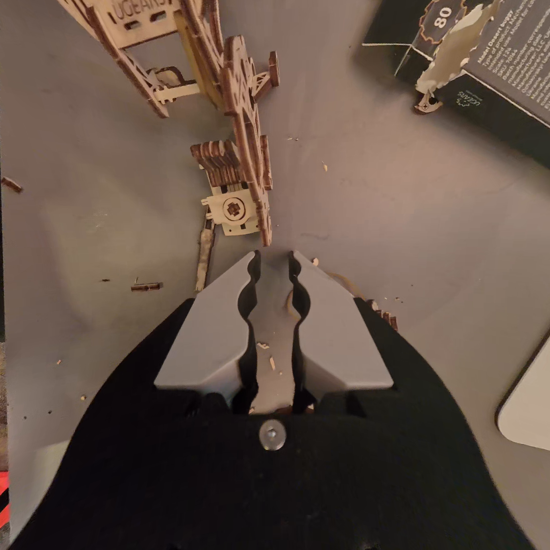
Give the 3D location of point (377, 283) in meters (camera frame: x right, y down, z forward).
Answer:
(0.072, 0.006, 0.163)

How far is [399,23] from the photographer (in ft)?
0.355

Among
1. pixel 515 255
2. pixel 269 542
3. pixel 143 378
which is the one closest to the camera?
pixel 269 542

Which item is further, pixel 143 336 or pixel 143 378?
pixel 143 336

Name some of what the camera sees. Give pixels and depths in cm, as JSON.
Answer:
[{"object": "wooden stick", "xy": [205, 259], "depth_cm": 15.2}]

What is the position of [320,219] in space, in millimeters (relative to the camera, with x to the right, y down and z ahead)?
(30, -36, 151)

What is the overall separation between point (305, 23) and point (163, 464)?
7.56 inches

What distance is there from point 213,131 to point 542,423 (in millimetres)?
339

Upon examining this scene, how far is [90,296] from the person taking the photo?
0.162 metres

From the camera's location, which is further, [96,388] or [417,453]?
[96,388]

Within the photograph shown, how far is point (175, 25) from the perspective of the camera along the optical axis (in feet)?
0.235

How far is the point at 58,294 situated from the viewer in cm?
16.1

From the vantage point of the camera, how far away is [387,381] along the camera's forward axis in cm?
6.4

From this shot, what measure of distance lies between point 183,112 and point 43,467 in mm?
309

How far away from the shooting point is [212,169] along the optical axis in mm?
119

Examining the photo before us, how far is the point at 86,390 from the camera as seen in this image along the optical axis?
0.596 ft

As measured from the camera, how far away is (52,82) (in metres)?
0.128
